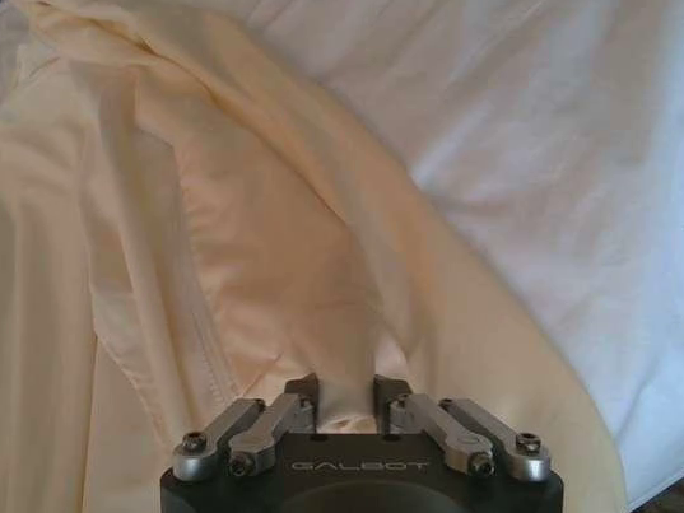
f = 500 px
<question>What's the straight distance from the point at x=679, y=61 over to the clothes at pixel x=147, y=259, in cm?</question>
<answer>about 28.1 cm</answer>
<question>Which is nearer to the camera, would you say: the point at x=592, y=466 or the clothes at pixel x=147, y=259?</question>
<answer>the point at x=592, y=466</answer>
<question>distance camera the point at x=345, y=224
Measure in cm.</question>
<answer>about 25.6 cm</answer>
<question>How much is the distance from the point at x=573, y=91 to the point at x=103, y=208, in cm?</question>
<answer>about 29.2 cm</answer>
